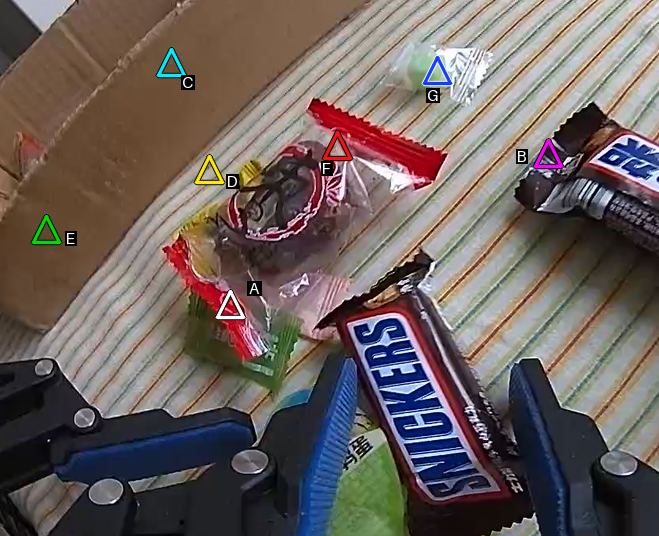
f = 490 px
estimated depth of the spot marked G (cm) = 16.8
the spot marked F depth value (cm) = 14.9
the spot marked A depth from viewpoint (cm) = 14.8
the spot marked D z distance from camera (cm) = 20.9
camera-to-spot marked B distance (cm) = 13.5
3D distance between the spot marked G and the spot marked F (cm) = 5.4
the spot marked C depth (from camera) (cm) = 17.1
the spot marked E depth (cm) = 17.9
